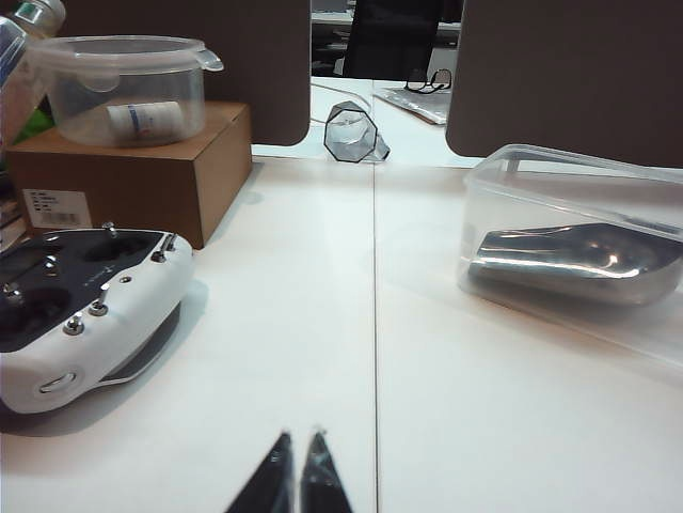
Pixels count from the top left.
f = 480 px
**From the camera, how far is pixel 524,389 in meters? Digits only.**
0.335

**Give the pixel coordinates of a white label.**
51,206

